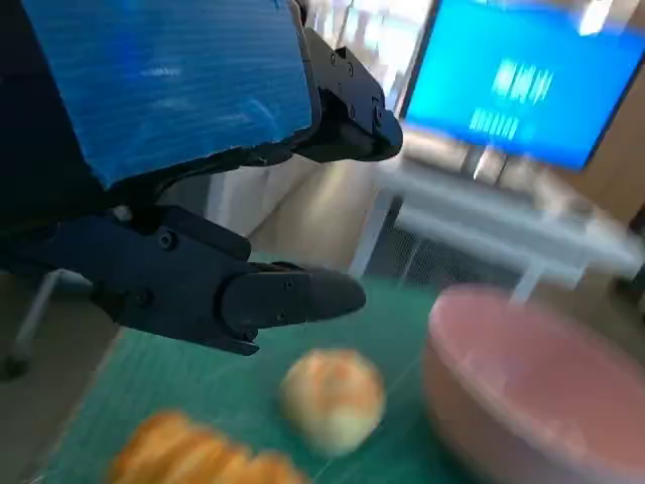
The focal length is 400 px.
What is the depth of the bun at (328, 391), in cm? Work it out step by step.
True span ≈ 7.7 cm
Endpoints: (296, 360), (370, 433)
Span in the image = sqrt((370 - 296)^2 + (433 - 360)^2) = 104 px
Depth = focal length * true span / span in the image = 400 * 7.7 / 104 = 29.6 cm
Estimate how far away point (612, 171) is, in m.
2.502
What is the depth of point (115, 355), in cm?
30.6
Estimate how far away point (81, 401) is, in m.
0.264
